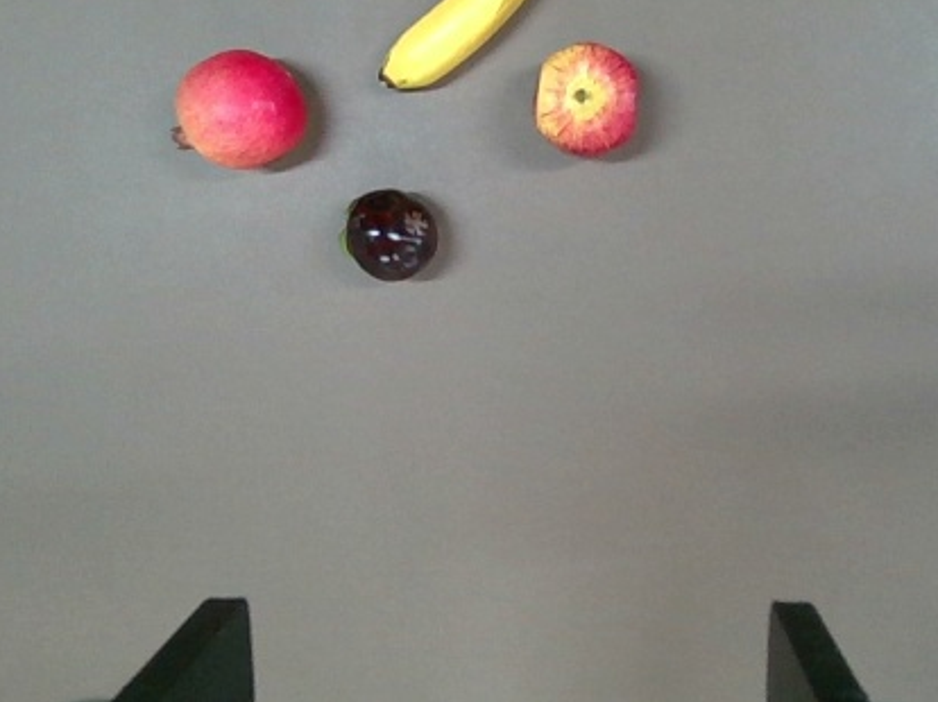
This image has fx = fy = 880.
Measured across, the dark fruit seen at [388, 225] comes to 5.8 centimetres.
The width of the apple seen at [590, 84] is 6.1 centimetres.
